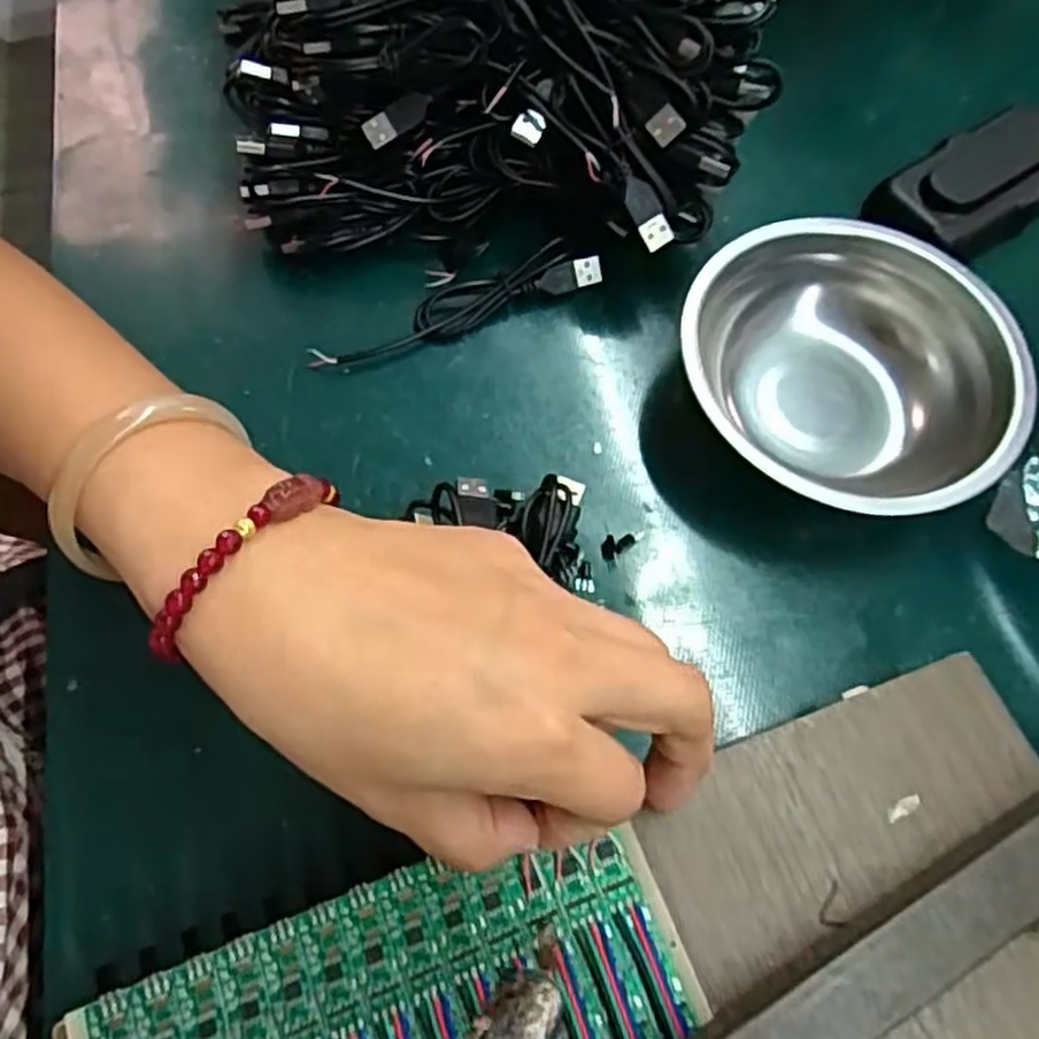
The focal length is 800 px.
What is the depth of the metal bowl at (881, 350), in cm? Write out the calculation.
Edge pixels: (683, 371), (1036, 371)
True size ≈ 14.2 cm
Size in the image = 1036 − 683 = 353 px
Distance from the camera = focal length × true size / size in the image = 800 × 14.2 / 353 = 32.2 cm
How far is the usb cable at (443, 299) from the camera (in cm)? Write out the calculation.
Edge pixels: (309, 364), (593, 252)
True size ≈ 13.5 cm
Size in the image = √((593 − 309)² + (364 − 252)²) = 305 px
Distance from the camera = focal length × true size / size in the image = 800 × 13.5 / 305 = 35.4 cm
